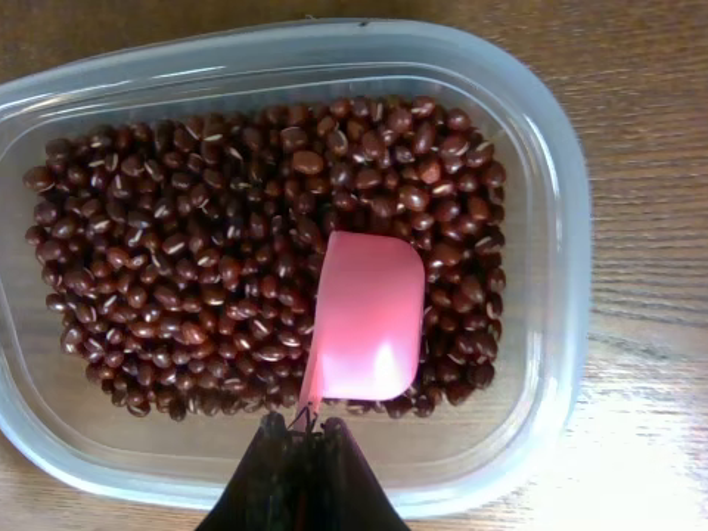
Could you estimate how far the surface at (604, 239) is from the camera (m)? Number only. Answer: 0.170
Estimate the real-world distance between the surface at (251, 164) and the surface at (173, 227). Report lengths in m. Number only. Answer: 0.029
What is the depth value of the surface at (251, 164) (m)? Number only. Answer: 0.130
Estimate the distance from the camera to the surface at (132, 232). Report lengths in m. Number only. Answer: 0.133
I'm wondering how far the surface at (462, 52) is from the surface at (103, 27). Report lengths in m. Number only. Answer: 0.146
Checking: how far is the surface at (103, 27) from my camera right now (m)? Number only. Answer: 0.170
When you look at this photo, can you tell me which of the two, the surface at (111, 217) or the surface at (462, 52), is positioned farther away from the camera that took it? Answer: surface at (111, 217)
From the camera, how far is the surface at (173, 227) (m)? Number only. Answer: 0.133
